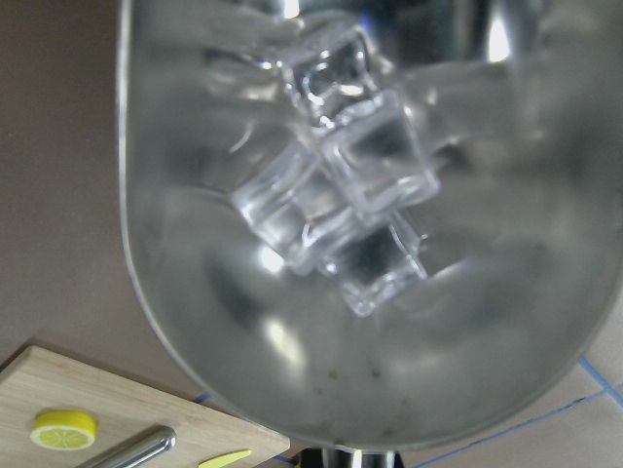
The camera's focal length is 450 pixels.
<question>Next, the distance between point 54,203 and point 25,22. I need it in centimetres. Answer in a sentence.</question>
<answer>A string stretched from point 54,203 to point 25,22 would measure 11.6 cm.</answer>
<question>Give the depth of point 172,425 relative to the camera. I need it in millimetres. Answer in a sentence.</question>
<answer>The estimated depth of point 172,425 from the camera is 491 mm.</answer>
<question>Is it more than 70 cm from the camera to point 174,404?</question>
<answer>no</answer>
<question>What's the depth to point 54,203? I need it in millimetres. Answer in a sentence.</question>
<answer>Point 54,203 appears at a camera distance of 295 mm.</answer>
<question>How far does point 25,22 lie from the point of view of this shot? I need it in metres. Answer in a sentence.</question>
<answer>Point 25,22 sits 0.221 m from the camera.</answer>
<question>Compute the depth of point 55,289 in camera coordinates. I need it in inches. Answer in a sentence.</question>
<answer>Point 55,289 has a depth from the camera of 13.8 in.</answer>
